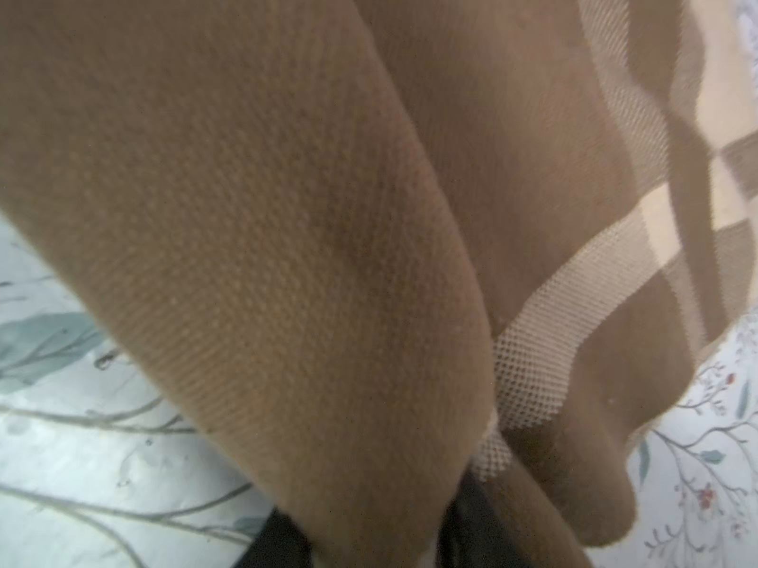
**how far is the brown cloth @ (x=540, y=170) away from the gripper tips
I need it in mm. Reply in plain English.**
Close to 101 mm.

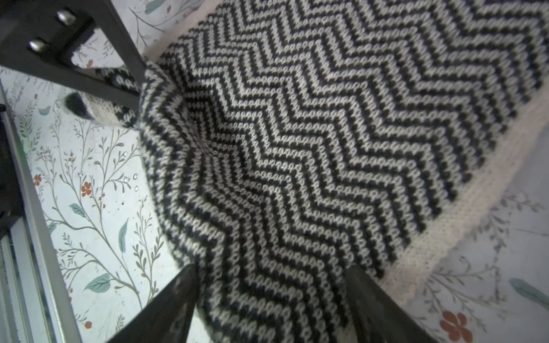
**how far is the black-and-white chevron scarf away from the gripper tips
I need it in mm. Reply in plain English.**
Close to 93 mm.

